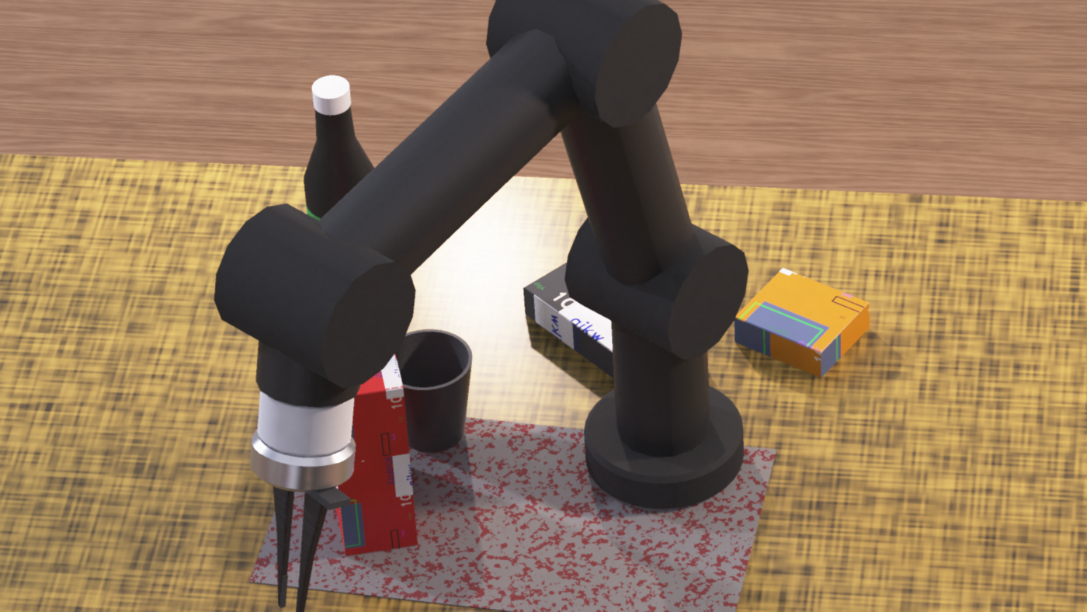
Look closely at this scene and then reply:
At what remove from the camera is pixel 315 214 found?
12.033ft

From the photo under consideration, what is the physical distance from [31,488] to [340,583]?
0.283 m

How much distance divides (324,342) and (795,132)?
1931mm

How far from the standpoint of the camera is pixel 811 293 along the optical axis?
3.696 m

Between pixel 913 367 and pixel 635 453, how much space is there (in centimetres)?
26.6

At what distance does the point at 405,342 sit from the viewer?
142.01 inches

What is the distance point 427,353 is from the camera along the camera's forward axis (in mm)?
3619

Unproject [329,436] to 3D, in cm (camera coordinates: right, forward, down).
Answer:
(-15.2, 317.7, 9.2)

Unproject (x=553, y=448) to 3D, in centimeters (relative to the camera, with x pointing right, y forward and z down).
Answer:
(0.8, 360.8, 11.5)

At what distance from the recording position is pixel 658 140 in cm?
332.4

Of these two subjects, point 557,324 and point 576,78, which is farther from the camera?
point 557,324

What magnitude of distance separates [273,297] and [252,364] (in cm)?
59.0

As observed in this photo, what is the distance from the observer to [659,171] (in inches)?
131.48

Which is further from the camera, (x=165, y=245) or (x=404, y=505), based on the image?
(x=165, y=245)

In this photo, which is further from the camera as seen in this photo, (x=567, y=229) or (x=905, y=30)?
(x=905, y=30)

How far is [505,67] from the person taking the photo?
3.206 meters

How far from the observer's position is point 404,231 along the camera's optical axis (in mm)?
3152

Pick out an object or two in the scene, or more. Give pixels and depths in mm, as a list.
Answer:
- cup (435, 387): 3555 mm
